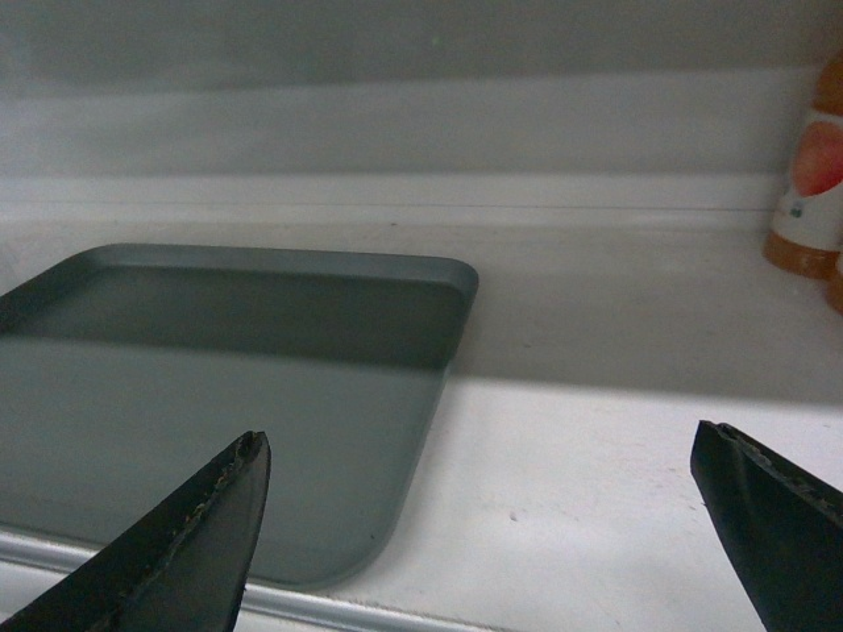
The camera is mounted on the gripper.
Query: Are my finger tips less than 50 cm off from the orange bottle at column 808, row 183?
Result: Yep
